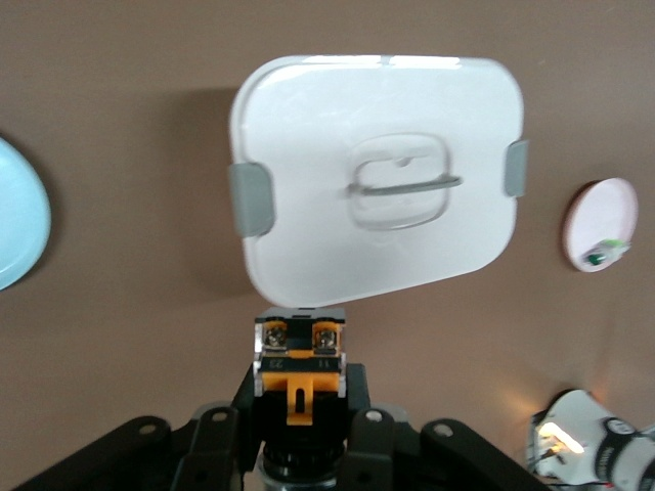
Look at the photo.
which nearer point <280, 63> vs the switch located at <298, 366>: switch located at <298, 366>
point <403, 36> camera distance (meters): 0.531
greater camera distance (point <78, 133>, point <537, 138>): point <537, 138>
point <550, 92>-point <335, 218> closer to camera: point <335, 218>
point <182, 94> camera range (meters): 0.446
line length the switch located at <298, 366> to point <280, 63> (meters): 0.284
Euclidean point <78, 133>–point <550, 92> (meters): 0.690
